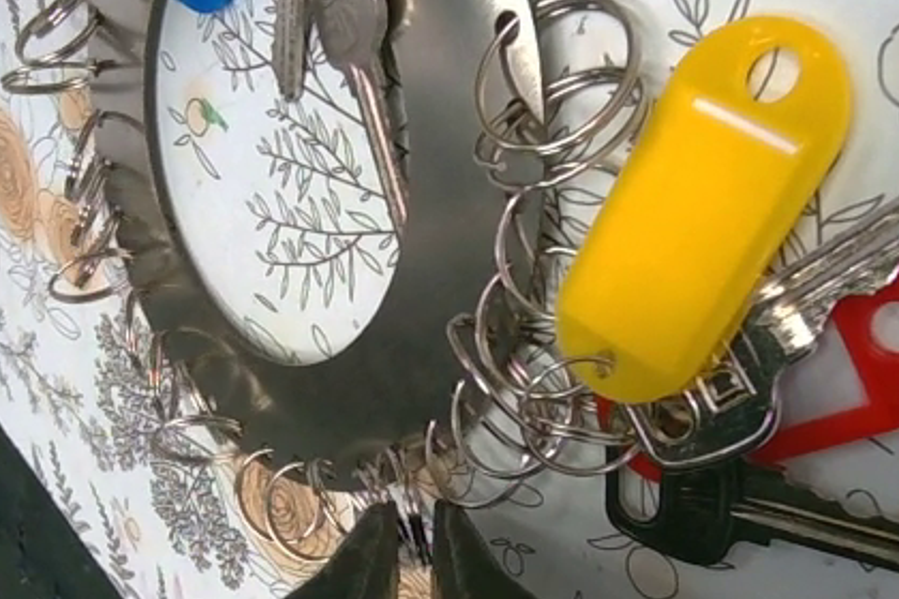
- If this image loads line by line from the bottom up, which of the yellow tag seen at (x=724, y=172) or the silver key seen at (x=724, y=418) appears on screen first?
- The silver key
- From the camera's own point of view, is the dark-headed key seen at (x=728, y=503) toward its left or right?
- Right
